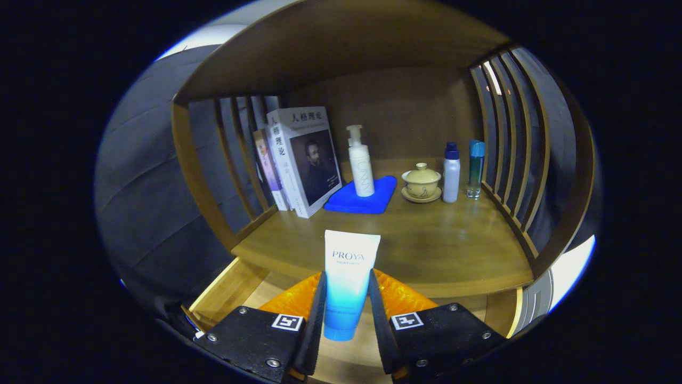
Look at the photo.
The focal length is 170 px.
1. Estimate, in the real 3D scene, the distance from the white pump bottle at x=361, y=160 to the wooden countertop at x=425, y=240. I need it in meters. Answer in a sentence.
The Euclidean distance from the white pump bottle at x=361, y=160 to the wooden countertop at x=425, y=240 measures 0.224 meters.
2. Going by depth from the camera, is the white pump bottle at x=361, y=160 the nearer one relative to the white-and-blue cosmetic tube at x=349, y=272? Return a boolean.
False
3. From the camera's point of view, which is nearer: the spot at x=273, y=256 or the countertop stand books at x=303, y=160? Answer in a sentence.
Of the spot at x=273, y=256 and the countertop stand books at x=303, y=160, the camera is closer to the spot at x=273, y=256.
4. In this photo, does the saucer at x=422, y=200 lie less than 0.8 meters from the point the shot was taken from? Return a boolean.
True
5. Checking: how far is the spot at x=350, y=271 from my camera right now in meters? Answer in a sentence.
From where the picture was taken, the spot at x=350, y=271 is about 0.127 meters away.
6. Which object, the spot at x=419, y=237 or the blue cloth at x=365, y=200, has more distance to the camera? Answer in a sentence.
Of the spot at x=419, y=237 and the blue cloth at x=365, y=200, the one with the larger depth is the blue cloth at x=365, y=200.
